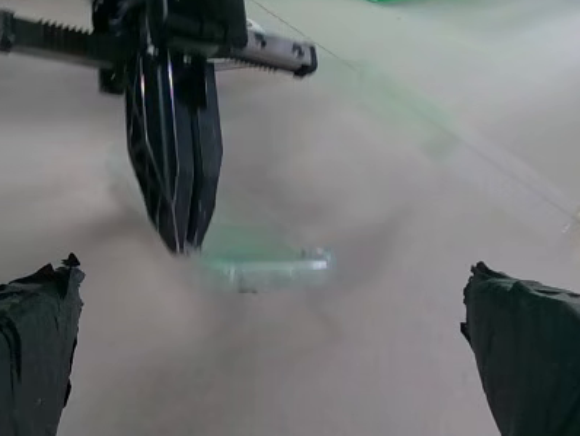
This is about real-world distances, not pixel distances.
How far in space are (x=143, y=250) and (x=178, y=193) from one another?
4.5 centimetres

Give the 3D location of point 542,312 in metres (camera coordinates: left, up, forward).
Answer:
(-0.034, -0.013, 0.082)

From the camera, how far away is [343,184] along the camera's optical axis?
1.029 ft

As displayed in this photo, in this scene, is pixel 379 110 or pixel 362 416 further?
pixel 379 110

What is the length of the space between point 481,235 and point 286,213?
105mm

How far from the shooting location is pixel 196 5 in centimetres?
19.8

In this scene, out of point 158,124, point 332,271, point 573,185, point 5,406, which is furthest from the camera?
point 573,185

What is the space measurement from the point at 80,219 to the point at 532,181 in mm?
267

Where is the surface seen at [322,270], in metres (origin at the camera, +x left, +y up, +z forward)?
(-0.014, -0.024, 0.264)

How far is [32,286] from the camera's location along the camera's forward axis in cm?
8.6

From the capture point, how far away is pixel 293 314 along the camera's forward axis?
24.3 cm

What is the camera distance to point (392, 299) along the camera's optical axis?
0.862 feet

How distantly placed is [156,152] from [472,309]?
0.13 meters

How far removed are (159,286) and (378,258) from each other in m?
0.11

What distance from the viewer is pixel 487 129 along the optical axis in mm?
400

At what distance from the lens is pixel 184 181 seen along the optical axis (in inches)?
8.22

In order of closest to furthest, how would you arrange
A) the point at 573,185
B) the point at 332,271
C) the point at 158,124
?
the point at 158,124, the point at 332,271, the point at 573,185

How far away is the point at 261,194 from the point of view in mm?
289

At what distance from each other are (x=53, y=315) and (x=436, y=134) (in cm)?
32.7

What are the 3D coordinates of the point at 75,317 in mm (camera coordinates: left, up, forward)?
(38, -17, 96)

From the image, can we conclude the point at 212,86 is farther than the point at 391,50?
No

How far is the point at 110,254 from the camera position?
0.23 meters
